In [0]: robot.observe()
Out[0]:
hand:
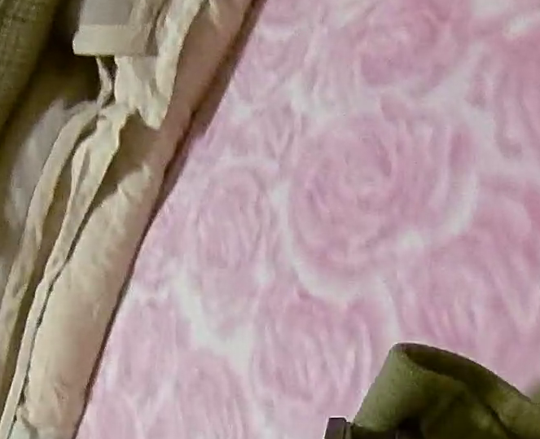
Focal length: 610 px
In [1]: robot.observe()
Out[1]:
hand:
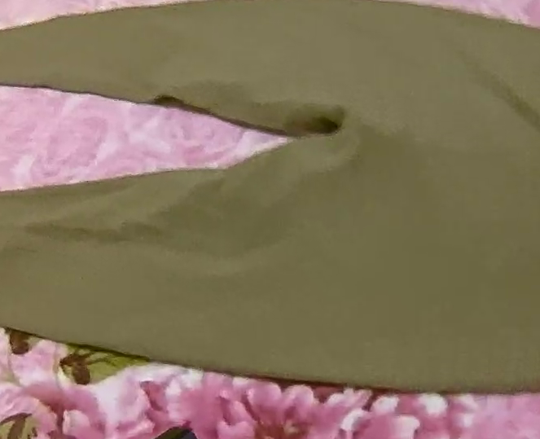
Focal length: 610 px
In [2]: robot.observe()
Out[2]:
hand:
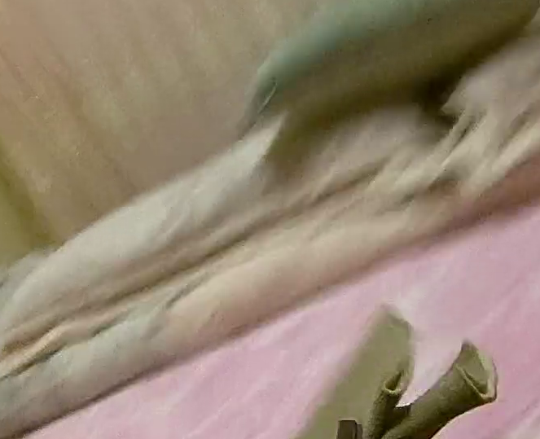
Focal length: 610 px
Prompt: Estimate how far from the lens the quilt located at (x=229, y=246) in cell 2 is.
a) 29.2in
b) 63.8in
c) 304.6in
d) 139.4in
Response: a)

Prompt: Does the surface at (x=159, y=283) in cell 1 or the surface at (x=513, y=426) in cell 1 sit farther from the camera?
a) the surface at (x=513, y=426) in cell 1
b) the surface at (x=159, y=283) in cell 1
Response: b)

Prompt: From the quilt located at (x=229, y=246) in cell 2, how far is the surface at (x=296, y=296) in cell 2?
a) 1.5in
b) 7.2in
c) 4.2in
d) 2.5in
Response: c)

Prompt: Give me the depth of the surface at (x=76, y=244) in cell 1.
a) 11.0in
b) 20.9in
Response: b)

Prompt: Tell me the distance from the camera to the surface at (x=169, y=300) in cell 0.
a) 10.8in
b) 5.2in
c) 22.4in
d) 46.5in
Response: c)

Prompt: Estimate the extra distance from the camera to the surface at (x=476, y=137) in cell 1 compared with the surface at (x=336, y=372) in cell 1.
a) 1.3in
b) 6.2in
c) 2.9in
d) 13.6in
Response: c)

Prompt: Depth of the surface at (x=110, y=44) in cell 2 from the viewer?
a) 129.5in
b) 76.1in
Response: b)

